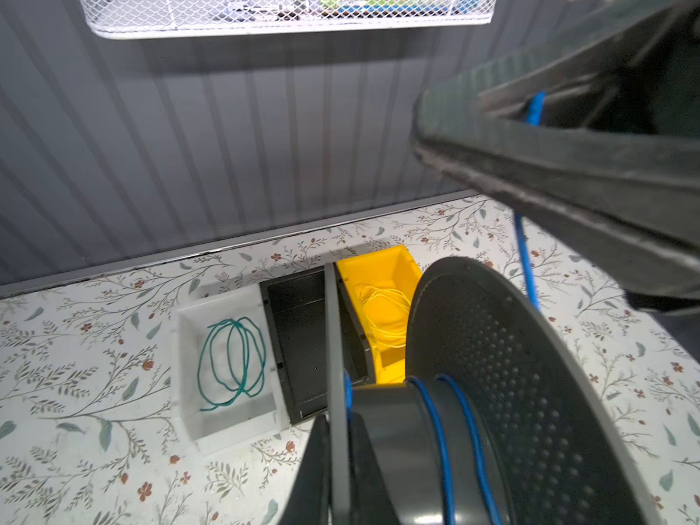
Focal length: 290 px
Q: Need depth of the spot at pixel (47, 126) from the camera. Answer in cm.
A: 36.0
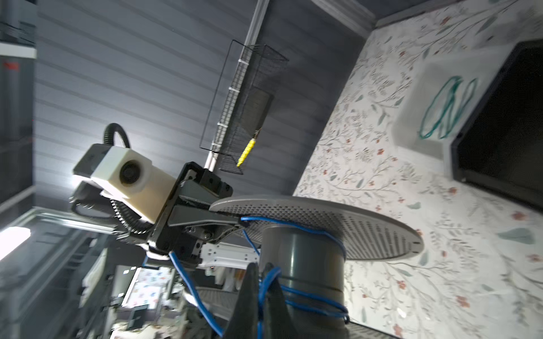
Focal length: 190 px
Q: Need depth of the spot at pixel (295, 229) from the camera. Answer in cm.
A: 15.9
